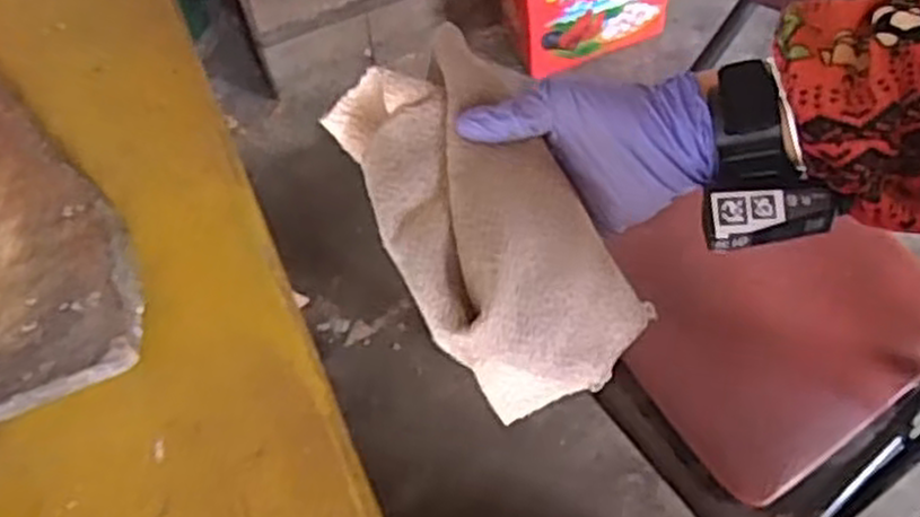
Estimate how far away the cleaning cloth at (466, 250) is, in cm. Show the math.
Edges: (376, 67), (562, 400)
Physical size ≈ 21.0 cm
Apparent size = √((562 - 376)² + (400 - 67)²) = 381 px
Focal length ≈ 870 px
Distance = focal length · physical size / apparent size = 870 · 21.0 / 381 = 48.0 cm
